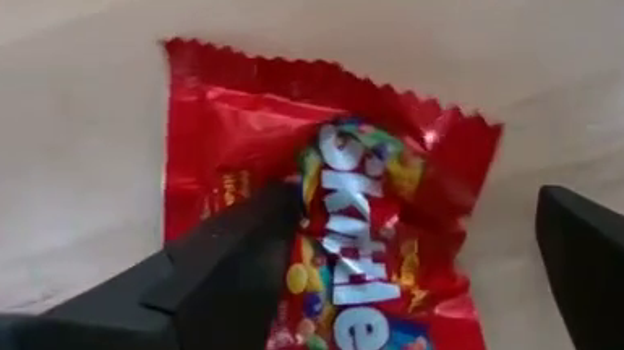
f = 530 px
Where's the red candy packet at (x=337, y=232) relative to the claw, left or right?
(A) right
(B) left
(B)
